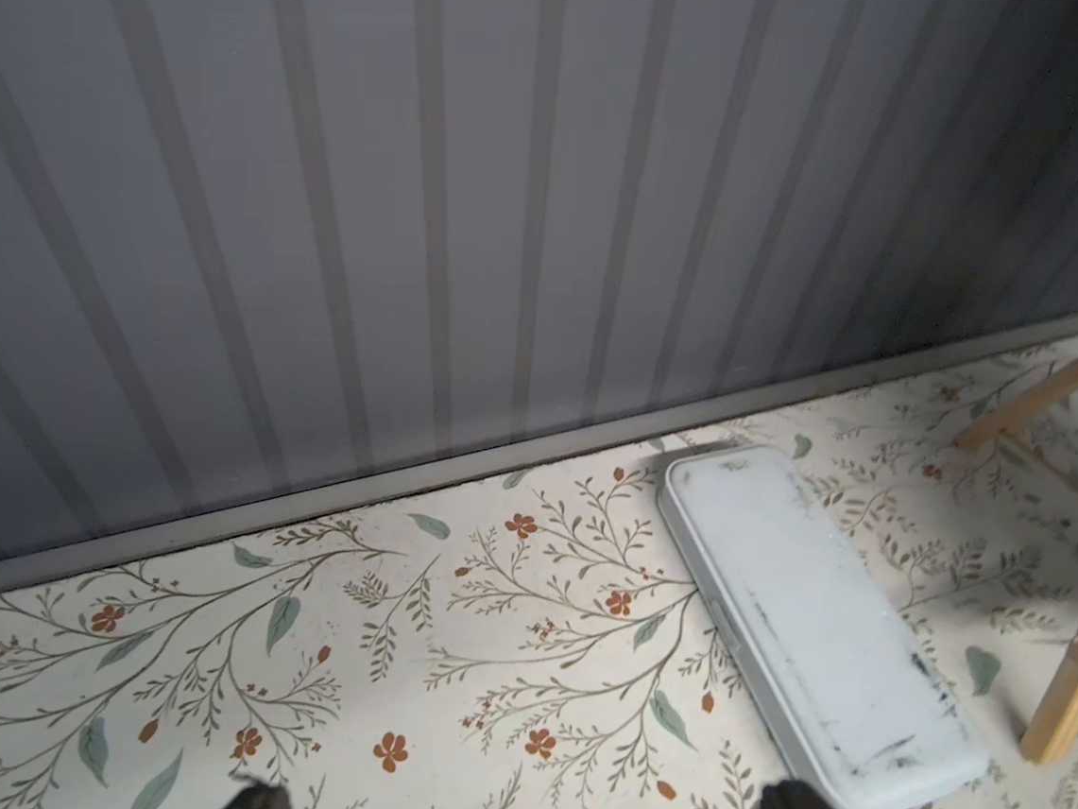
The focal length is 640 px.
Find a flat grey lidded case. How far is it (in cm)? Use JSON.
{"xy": [814, 635], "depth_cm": 33.1}
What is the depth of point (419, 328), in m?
0.379
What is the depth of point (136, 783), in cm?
29.7
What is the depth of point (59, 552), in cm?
39.1
